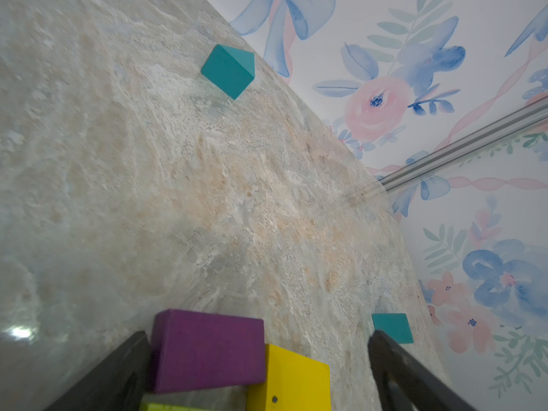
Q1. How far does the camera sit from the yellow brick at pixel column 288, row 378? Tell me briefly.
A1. Approximately 13.3 centimeters.

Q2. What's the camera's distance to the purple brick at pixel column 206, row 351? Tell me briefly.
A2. 10.0 centimeters from the camera.

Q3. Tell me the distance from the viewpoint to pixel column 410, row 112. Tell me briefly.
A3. About 49.3 centimeters from the camera.

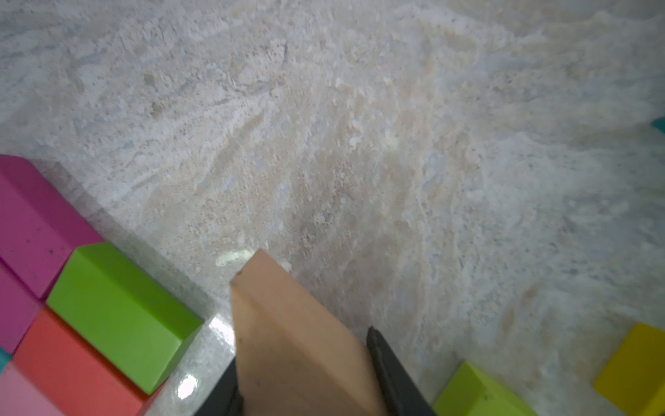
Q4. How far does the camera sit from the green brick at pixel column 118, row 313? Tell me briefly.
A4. Approximately 9.8 centimeters.

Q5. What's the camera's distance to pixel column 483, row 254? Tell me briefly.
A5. 9.7 centimeters from the camera.

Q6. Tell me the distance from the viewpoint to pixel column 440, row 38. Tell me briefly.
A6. About 9.7 centimeters from the camera.

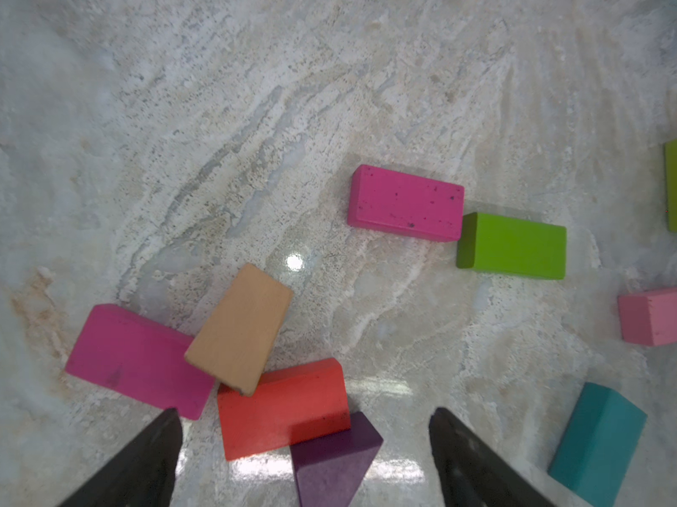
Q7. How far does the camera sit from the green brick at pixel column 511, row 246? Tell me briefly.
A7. Approximately 17.1 centimeters.

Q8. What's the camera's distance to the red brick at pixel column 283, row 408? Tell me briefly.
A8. 13.1 centimeters from the camera.

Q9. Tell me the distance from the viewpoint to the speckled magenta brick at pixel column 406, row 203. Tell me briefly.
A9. About 15.4 centimeters from the camera.

